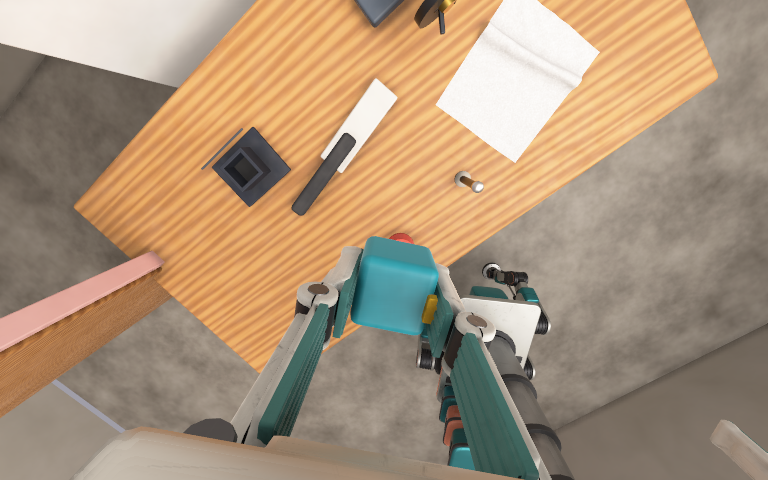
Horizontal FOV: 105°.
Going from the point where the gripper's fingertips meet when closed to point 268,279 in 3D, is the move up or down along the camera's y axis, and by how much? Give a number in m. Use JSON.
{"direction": "down", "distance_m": 0.076}

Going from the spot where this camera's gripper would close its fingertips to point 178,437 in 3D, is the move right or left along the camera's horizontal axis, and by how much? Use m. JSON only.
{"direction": "left", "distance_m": 0.035}

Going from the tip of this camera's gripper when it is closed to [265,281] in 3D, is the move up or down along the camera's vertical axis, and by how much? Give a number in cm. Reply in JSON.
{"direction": "down", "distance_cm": 8.1}

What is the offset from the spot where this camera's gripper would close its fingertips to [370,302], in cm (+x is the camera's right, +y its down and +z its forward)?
(-1.1, 0.5, -2.0)

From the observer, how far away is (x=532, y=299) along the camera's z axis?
1.203 m

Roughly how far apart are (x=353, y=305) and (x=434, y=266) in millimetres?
46

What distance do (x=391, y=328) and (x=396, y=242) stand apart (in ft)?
0.158

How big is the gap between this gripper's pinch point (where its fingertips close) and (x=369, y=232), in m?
0.558

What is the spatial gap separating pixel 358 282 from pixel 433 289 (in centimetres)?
3.7

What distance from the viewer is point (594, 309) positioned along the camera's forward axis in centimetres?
166.1

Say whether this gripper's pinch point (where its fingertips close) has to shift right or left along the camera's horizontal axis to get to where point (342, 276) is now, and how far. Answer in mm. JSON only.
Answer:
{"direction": "left", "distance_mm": 24}

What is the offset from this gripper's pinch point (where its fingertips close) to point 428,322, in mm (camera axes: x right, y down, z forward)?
(17, 15, -22)

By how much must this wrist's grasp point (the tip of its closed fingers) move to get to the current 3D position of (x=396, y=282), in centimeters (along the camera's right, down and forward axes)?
(0.2, -0.6, -2.4)

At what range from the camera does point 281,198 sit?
2.316ft

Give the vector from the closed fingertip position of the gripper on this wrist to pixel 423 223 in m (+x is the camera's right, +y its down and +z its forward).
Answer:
(0.090, -0.066, 0.544)

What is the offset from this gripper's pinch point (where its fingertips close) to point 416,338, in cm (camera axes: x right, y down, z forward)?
(18.6, 55.3, 158.5)

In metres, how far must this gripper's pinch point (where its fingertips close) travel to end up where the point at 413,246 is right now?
0.026

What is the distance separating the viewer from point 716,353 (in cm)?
169.9

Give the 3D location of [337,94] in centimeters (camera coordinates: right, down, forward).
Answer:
(-9.8, -30.8, 63.3)

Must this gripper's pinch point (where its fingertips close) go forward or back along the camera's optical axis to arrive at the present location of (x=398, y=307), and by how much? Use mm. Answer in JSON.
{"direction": "back", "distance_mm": 20}
